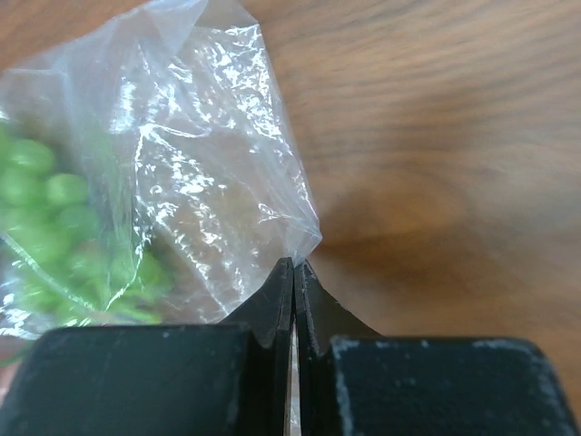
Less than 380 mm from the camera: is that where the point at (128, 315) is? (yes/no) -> yes
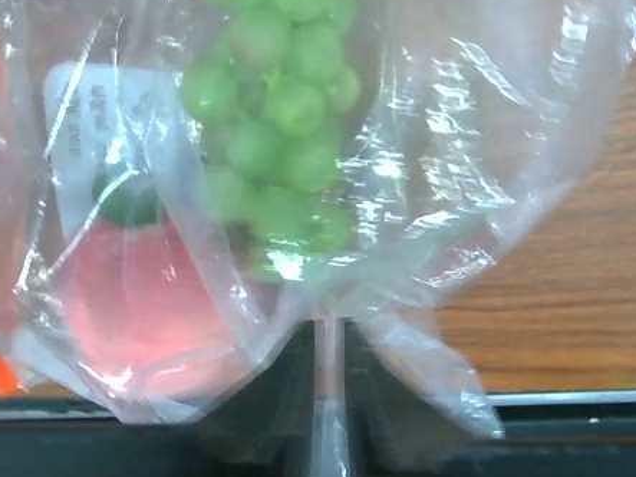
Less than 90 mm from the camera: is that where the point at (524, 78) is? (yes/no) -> no
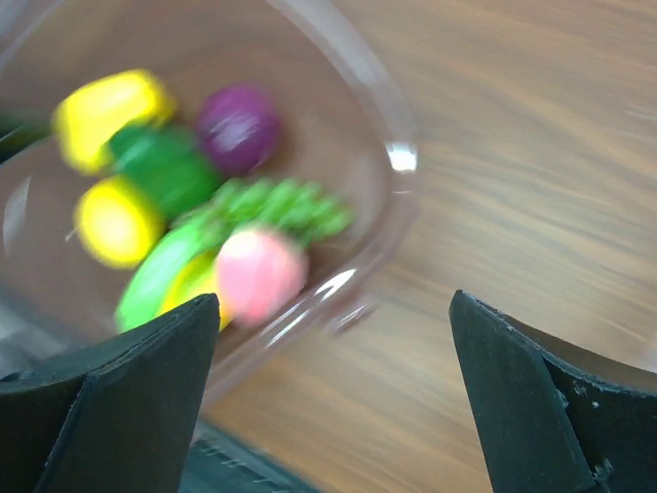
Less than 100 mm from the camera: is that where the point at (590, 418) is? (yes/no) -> yes
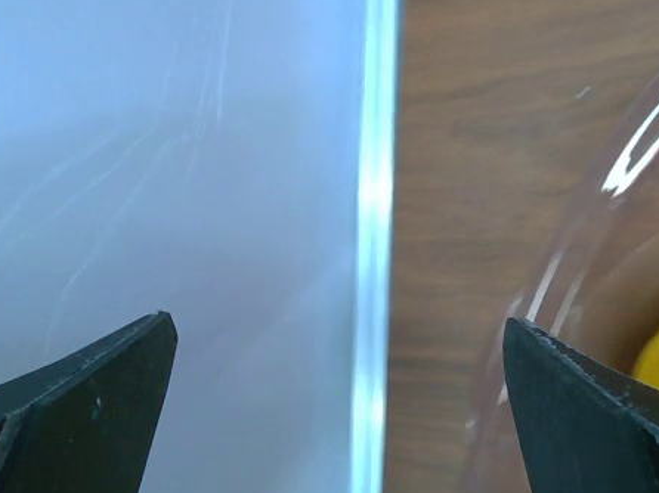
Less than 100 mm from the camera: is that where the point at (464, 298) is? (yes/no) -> no
